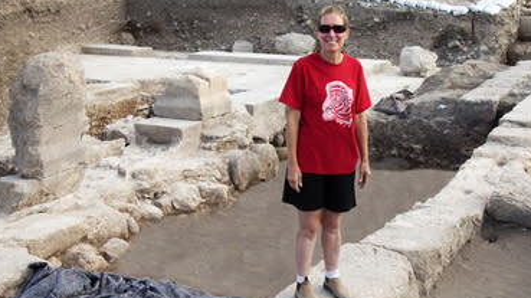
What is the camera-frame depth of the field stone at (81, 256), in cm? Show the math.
Opposite edges: (61, 255), (109, 263)
Real span across the line of sight ≈ 39.7 cm
Span in pixels = √((109 − 61)² + (263 − 255)²) = 49 px
Focal length ≈ 610 px
Distance from the camera = focal length × real span / span in pixels = 610 × 39.7 / 49 = 494.2 cm
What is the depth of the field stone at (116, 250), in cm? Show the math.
Opposite edges: (105, 258), (126, 239)
Real span across the line of sight ≈ 24.3 cm
Span in pixels = √((126 − 105)² + (258 − 239)²) = 28 px
Distance from the camera = focal length × real span / span in pixels = 610 × 24.3 / 28 = 529.4 cm
